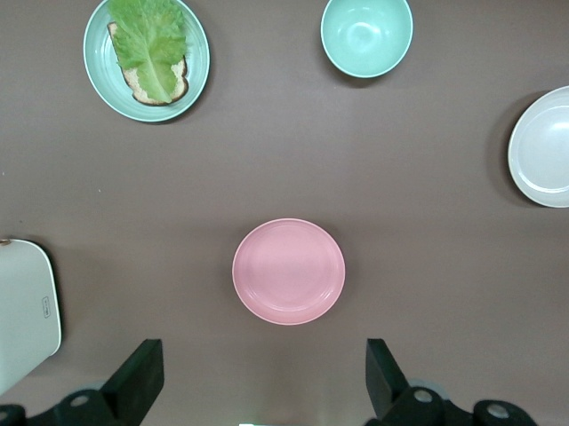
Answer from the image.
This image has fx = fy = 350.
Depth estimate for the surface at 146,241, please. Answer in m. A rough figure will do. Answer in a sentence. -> That's 0.62 m.
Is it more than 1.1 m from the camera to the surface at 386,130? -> no
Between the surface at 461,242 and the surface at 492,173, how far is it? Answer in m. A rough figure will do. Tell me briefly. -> Close to 0.13 m.
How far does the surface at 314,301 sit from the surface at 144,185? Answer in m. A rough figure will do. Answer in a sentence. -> They're about 0.37 m apart.
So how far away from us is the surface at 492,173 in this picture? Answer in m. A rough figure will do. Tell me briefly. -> Estimated at 0.59 m.
